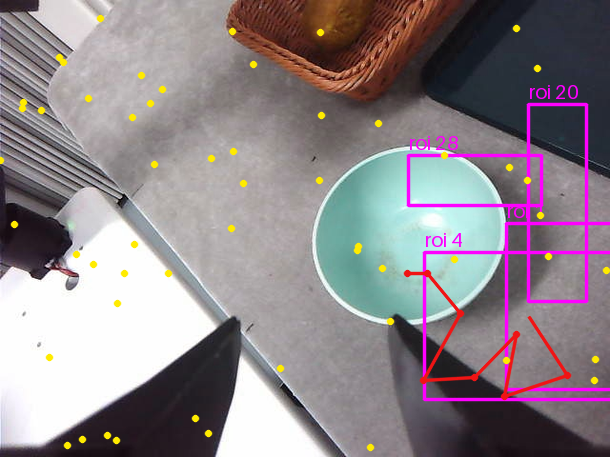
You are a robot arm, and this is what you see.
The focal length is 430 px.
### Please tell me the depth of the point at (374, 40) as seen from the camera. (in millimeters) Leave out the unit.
404

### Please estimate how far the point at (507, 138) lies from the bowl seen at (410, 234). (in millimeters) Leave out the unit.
101

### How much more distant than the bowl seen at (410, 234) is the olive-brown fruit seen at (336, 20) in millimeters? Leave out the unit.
59

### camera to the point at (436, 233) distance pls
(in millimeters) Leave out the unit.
314

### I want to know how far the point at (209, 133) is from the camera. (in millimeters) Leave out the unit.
457

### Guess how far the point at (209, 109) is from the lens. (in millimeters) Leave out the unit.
472

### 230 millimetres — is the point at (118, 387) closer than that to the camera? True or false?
False.

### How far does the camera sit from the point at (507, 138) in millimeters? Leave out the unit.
320

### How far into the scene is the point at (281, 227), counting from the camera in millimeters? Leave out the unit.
373

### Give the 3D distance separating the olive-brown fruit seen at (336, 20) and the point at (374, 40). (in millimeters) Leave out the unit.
44

